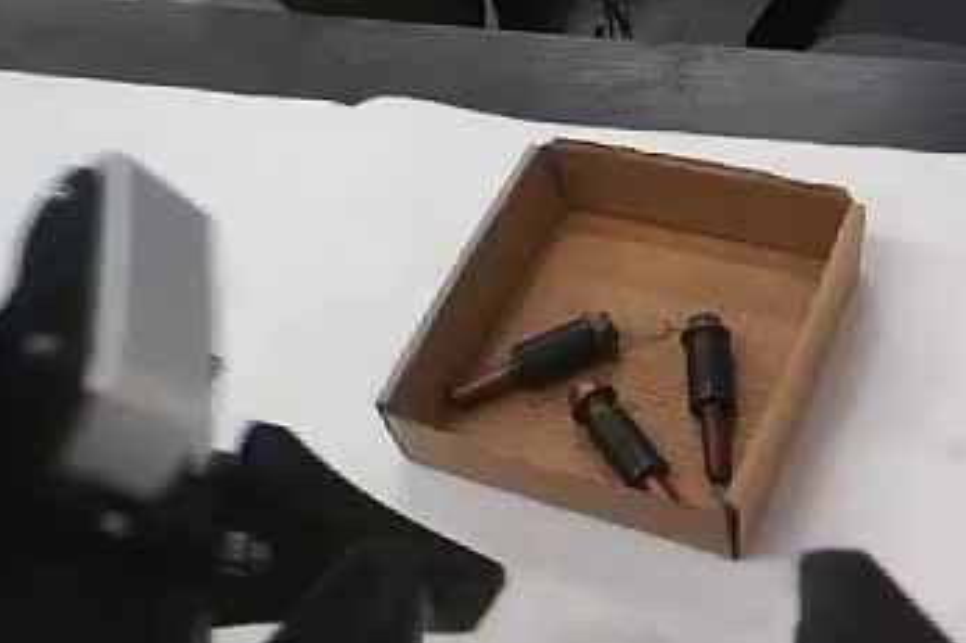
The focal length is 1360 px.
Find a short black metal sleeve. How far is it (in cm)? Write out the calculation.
Location: (586, 343)
Opposite edges: (516, 372), (615, 329)
Size in pixels = √((615 − 516)² + (372 − 329)²) = 108 px
Real size ≈ 4.5 cm
Distance = focal length × real size ÷ size in pixels = 1360 × 4.5 ÷ 108 = 56.7 cm
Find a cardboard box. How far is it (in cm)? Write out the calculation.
Location: (652, 240)
Opposite edges: (456, 273), (810, 380)
Size in pixels = √((810 − 456)² + (380 − 273)²) = 370 px
Real size ≈ 15.7 cm
Distance = focal length × real size ÷ size in pixels = 1360 × 15.7 ÷ 370 = 57.7 cm
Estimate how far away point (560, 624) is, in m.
0.504
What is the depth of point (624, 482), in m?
0.526
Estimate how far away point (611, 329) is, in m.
0.569
